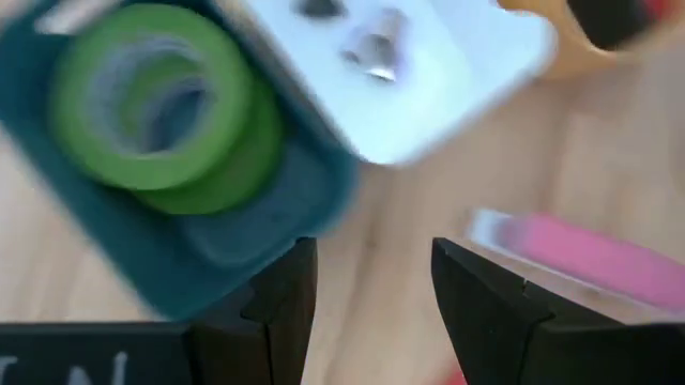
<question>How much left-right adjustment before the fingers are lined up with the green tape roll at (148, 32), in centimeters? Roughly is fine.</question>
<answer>Roughly 14 centimeters left.</answer>
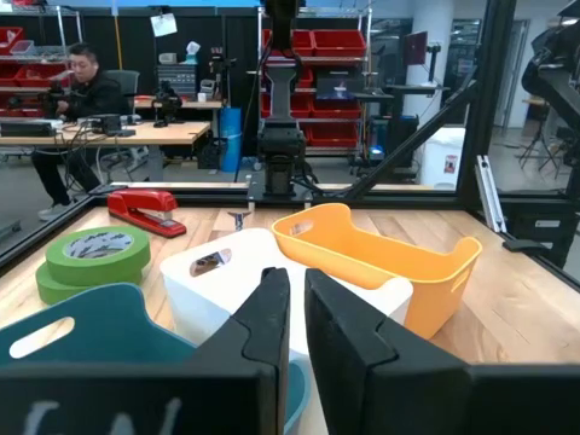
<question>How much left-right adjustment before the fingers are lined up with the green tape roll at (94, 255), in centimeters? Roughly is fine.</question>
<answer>Roughly 21 centimeters left.</answer>
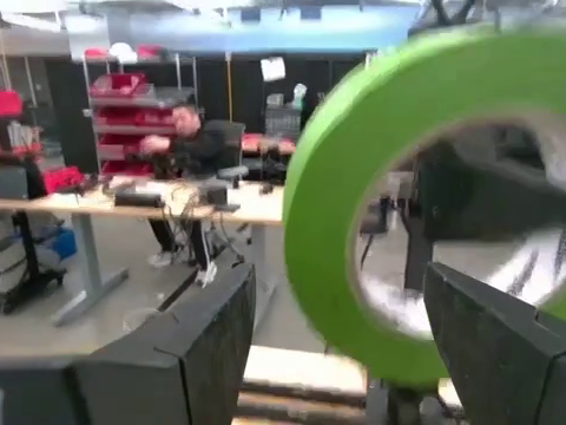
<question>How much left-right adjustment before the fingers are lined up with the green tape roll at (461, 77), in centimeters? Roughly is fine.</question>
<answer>Roughly 3 centimeters right.</answer>
